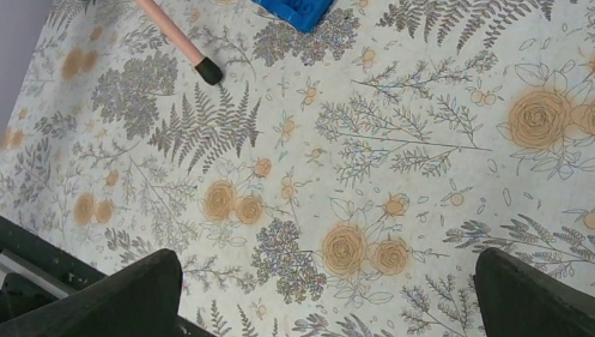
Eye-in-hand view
Q1. Report the depth value at the surface at 447,242.
A. 135 mm B. 583 mm C. 219 mm D. 357 mm
A1. D.

Q2. Report the depth value at the surface at 235,227.
A. 170 mm B. 285 mm C. 796 mm D. 476 mm
A2. D.

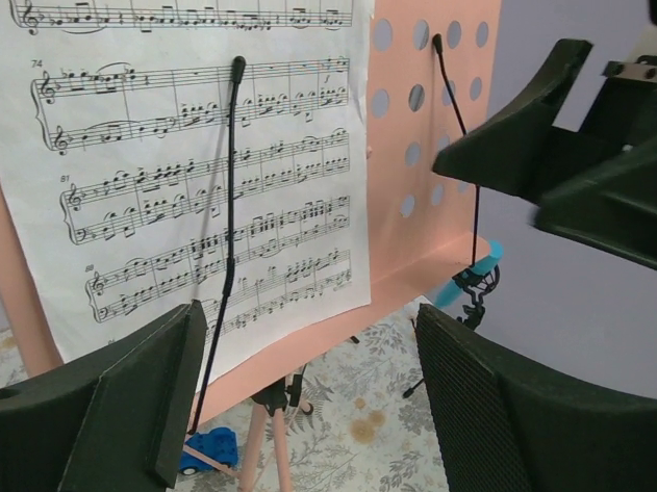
Q3. Report the depth value at the surface at 369,345.
A. 928 mm B. 1897 mm
A3. A.

Q4. Report the depth value at the surface at 261,85.
A. 486 mm B. 237 mm
A4. B.

